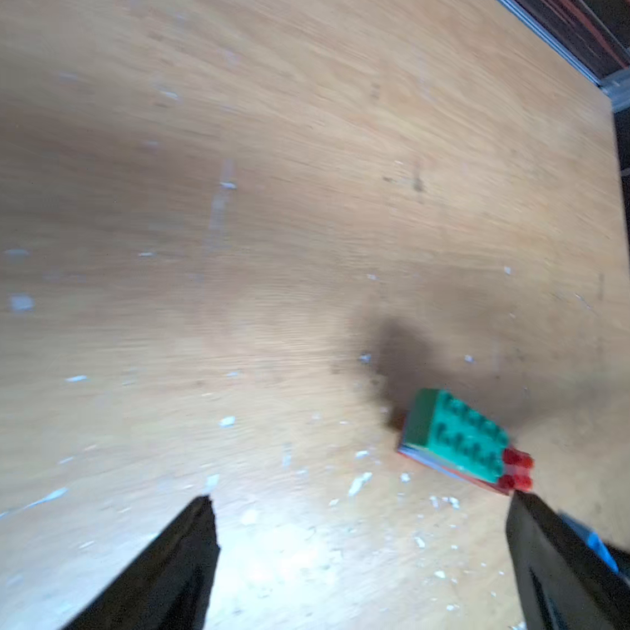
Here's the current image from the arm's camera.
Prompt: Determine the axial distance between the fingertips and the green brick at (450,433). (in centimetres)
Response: 9.3cm

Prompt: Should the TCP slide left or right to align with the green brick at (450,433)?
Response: right

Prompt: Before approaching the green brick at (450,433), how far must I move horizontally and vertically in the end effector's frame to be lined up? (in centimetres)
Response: 5.2cm to the right and 6.9cm down

